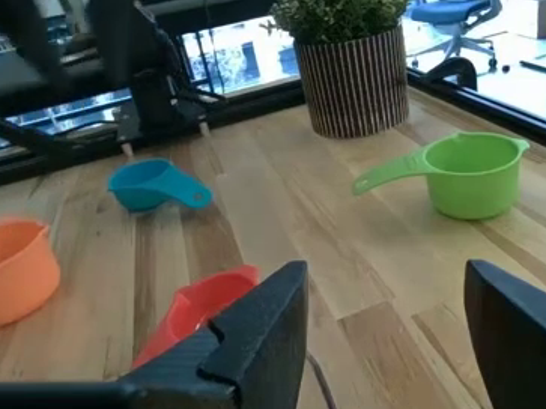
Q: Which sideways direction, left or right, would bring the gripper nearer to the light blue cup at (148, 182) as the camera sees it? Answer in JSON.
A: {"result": "left"}
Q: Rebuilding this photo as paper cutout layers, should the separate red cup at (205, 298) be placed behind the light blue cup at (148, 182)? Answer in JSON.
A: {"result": "no"}
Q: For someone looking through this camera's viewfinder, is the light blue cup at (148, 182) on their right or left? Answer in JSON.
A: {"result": "left"}
